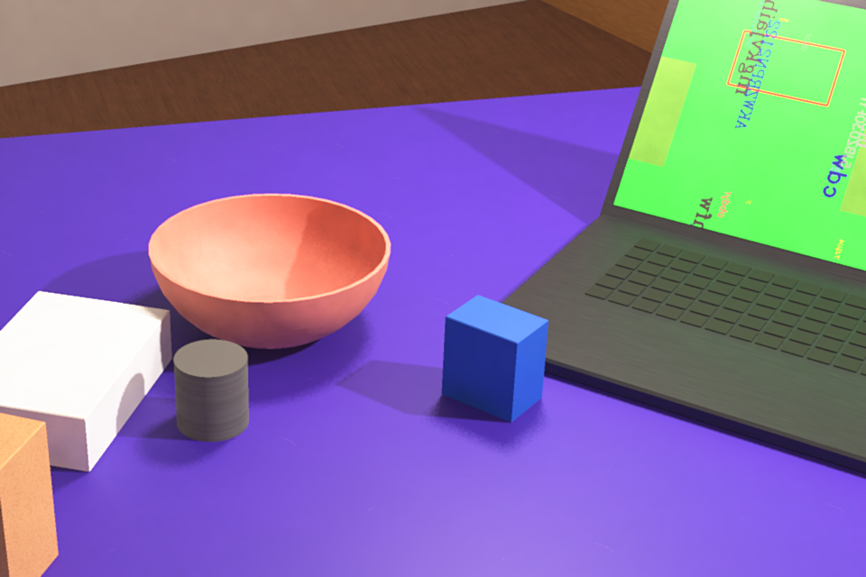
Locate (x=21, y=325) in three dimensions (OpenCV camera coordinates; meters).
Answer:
(-0.274, 0.024, 1.014)

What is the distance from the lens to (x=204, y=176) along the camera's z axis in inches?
52.42

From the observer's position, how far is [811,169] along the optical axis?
120.6cm

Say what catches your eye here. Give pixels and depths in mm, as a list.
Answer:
- bowl [270, 267]: 1154 mm
- box [80, 370]: 967 mm

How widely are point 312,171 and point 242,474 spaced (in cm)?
46.2

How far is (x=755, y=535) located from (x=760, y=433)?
0.338ft

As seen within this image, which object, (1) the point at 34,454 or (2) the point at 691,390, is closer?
(1) the point at 34,454

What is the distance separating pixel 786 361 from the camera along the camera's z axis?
1.065 m

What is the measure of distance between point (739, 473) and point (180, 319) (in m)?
0.415

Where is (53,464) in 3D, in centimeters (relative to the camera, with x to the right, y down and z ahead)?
(-23.4, 10.9, 94.1)

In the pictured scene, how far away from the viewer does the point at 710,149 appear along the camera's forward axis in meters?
1.241

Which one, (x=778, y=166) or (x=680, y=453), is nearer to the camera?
(x=680, y=453)

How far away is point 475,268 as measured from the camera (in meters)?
1.198

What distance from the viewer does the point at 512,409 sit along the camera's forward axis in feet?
3.281

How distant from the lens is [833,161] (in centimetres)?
120.1

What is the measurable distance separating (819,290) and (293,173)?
468 mm

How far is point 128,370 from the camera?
979mm

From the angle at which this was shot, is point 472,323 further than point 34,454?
Yes
